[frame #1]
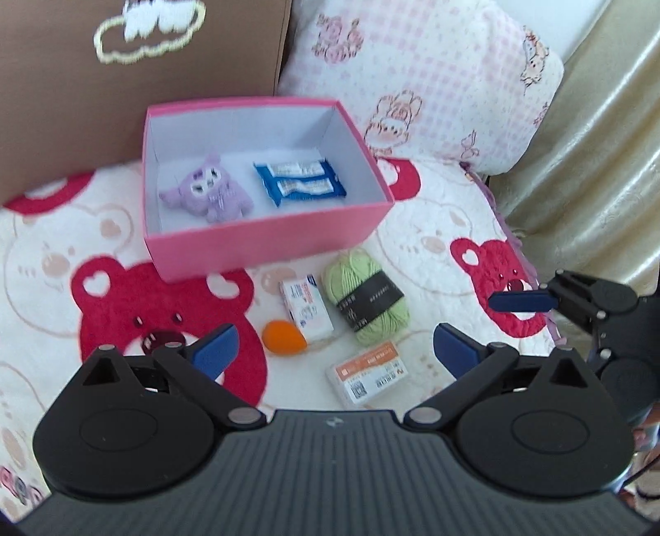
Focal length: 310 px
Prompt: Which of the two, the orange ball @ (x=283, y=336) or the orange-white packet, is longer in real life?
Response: The orange-white packet.

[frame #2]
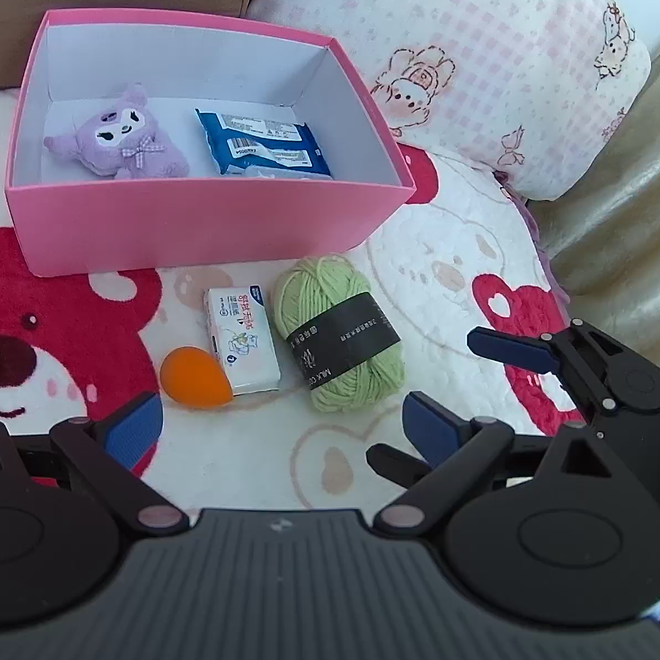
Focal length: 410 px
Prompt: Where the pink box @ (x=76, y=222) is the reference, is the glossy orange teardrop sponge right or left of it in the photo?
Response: Right.

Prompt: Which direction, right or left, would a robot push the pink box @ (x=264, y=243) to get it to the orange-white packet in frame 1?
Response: Right.

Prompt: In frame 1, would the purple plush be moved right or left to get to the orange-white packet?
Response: Right.

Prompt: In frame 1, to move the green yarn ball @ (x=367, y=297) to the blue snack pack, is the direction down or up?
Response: Up.

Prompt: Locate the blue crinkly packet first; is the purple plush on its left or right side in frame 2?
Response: Left.

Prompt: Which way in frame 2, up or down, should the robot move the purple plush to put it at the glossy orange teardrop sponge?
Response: Down.

